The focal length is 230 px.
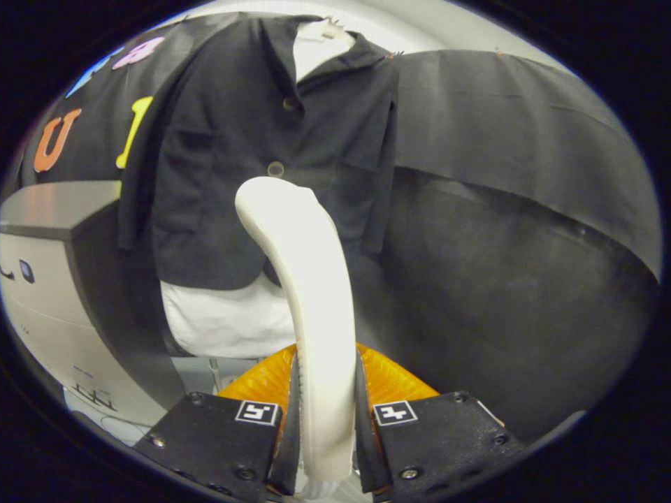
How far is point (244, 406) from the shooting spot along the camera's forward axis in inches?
2.26

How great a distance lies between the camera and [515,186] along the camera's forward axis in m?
0.29

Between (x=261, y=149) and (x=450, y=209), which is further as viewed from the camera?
(x=450, y=209)

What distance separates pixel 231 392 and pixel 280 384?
0.02 m

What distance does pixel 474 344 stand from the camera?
1.193 ft

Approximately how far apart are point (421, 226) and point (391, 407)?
454 mm

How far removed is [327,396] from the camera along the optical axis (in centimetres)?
8.3

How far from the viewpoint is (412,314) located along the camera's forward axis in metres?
0.49

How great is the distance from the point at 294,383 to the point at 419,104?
2.144 feet

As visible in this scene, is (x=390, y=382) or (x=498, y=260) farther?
(x=498, y=260)

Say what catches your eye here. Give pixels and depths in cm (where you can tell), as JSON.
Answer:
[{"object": "garment steamer", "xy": [305, 279]}, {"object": "black jacket", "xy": [270, 147], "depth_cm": 20.2}, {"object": "grey cabinet", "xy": [54, 265]}, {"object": "white garment", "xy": [228, 321]}]

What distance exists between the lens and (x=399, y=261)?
0.51 meters

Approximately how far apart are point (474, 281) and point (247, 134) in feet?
1.49

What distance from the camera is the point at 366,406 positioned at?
68mm

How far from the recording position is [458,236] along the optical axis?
1.311 ft

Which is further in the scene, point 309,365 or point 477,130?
point 477,130

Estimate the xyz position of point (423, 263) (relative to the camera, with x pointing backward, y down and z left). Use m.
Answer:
(-0.469, 0.030, -0.193)

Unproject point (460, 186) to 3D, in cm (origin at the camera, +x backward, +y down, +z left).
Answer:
(-38.0, -15.0, -24.9)
